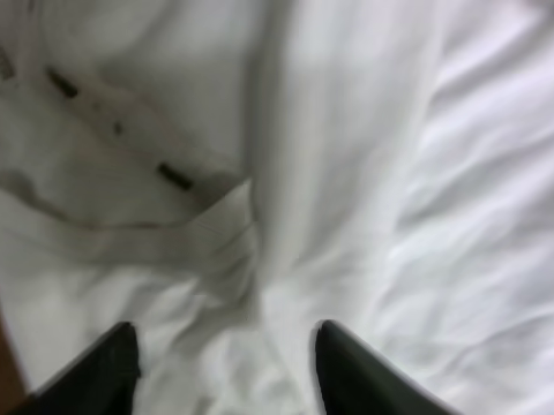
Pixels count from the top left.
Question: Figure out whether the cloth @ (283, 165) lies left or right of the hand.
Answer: Right

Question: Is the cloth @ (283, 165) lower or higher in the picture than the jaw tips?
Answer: Higher

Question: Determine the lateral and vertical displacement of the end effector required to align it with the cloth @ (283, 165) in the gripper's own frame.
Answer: Right 0.022 m, then up 0.024 m

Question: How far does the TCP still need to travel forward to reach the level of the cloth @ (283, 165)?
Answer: 0.065 m

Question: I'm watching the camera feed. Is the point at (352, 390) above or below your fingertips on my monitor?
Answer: Below

